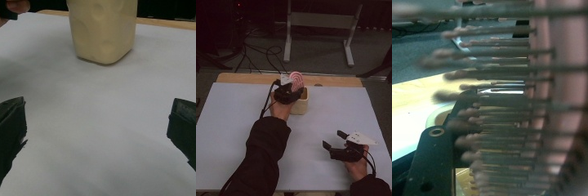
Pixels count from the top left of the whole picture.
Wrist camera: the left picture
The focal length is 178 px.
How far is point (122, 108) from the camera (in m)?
0.21
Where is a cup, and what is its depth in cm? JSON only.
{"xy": [102, 28], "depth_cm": 23.6}
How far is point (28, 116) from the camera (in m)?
0.22
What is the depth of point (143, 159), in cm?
15.8
